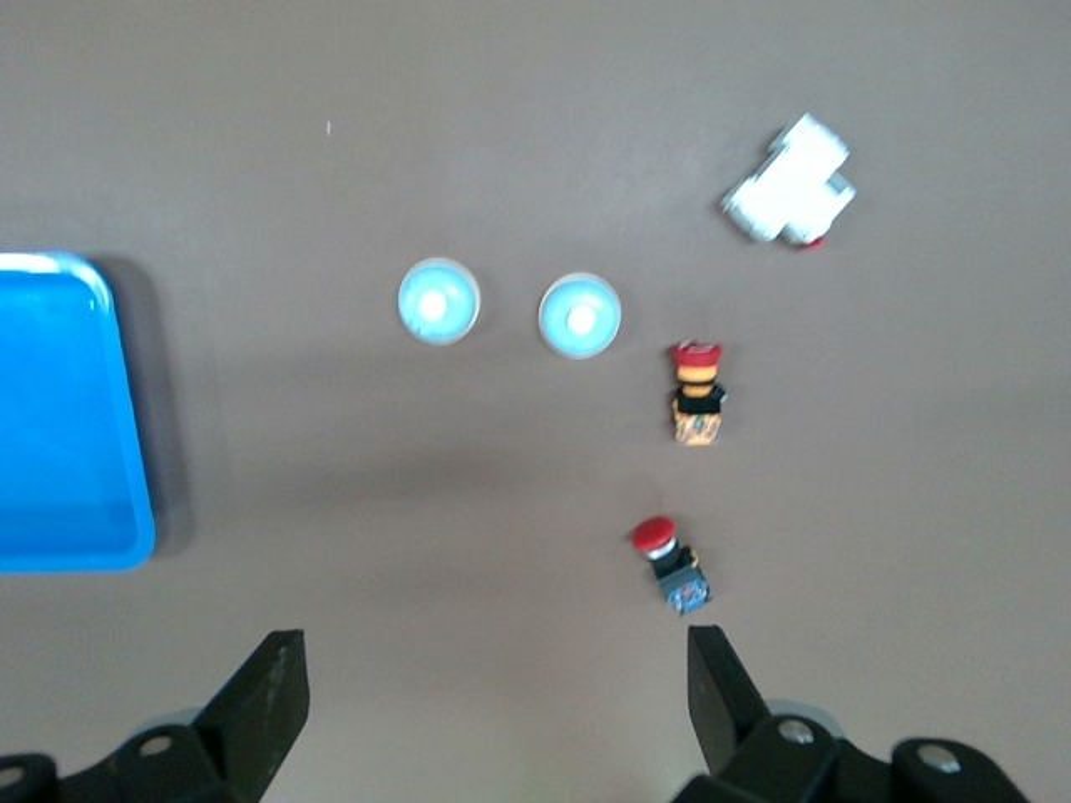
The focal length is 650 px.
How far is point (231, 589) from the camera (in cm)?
58.1
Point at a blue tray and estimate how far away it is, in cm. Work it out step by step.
Position in the image: (76, 514)
Edges: (77, 258), (77, 569)
Size in the image = 569 - 258 = 311 px
Physical size ~ 26.0 cm
Depth = focal length * physical size / size in the image = 650 * 26.0 / 311 = 54.3 cm
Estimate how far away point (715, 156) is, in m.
0.485
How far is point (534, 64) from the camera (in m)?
0.476
